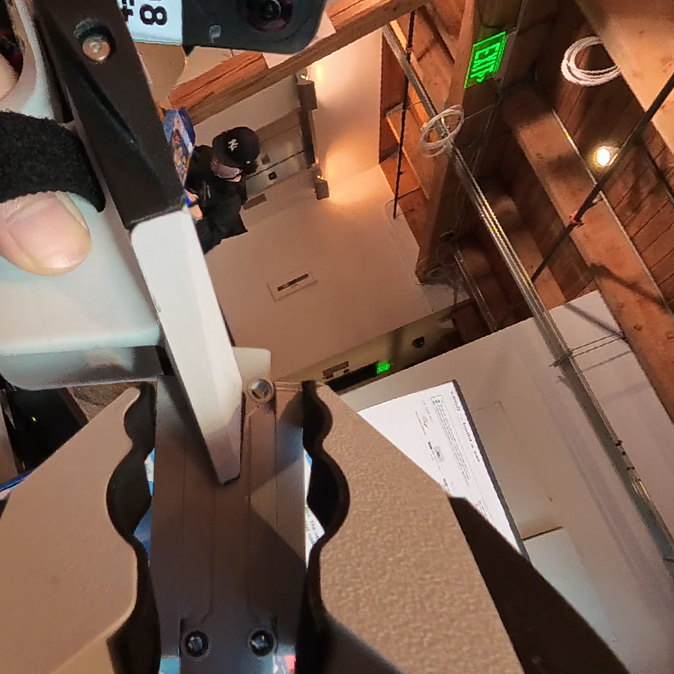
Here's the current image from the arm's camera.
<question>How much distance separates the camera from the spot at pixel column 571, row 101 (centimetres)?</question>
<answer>453.6</answer>
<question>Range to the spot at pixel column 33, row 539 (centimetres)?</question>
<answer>7.2</answer>
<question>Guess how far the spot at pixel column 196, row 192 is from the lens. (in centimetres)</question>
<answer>296.3</answer>
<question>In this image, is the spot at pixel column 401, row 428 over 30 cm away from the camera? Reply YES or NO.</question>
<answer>YES</answer>
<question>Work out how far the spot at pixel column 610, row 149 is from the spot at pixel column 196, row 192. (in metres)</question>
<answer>2.613</answer>
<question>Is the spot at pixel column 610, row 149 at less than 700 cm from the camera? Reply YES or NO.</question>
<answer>YES</answer>
